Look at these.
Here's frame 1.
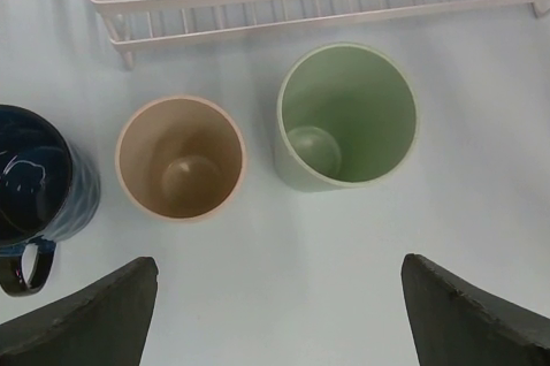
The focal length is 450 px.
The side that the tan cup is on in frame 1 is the left.
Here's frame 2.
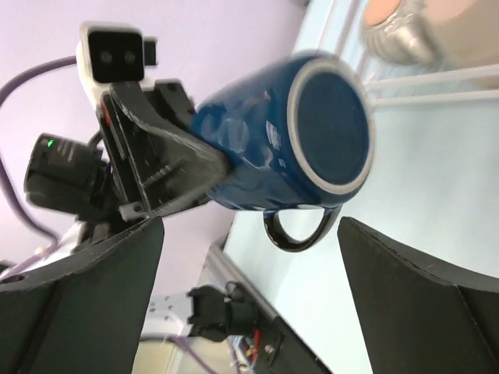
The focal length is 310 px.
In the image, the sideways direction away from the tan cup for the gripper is left.
